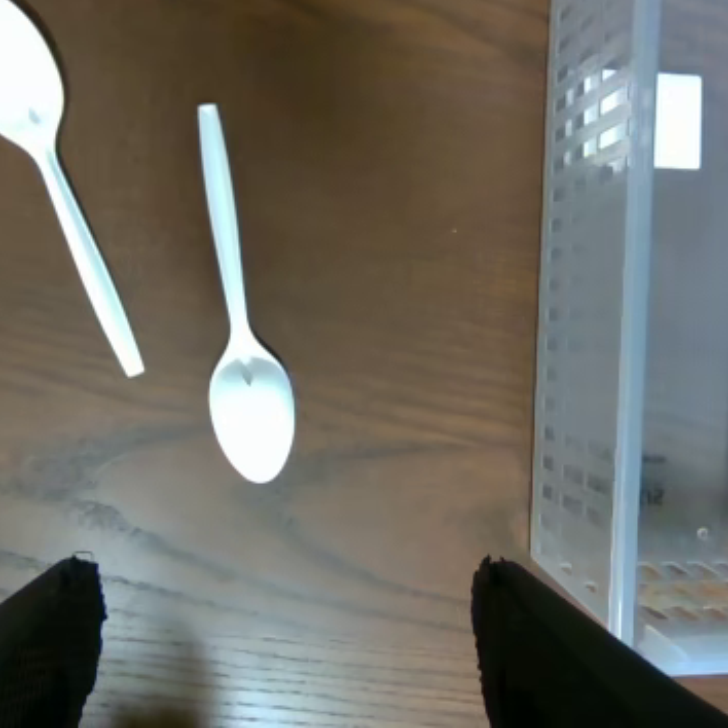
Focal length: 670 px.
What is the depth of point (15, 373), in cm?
29.0
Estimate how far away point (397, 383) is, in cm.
31.2
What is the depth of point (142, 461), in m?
0.299
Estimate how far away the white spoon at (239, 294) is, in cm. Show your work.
Actual size ≈ 16.0 cm
Edge pixels: (221, 126), (260, 482)
Size in the image = √((260 - 221)² + (482 - 126)²) = 358 px
Depth = focal length × actual size / size in the image = 670 × 16.0 / 358 = 29.9 cm
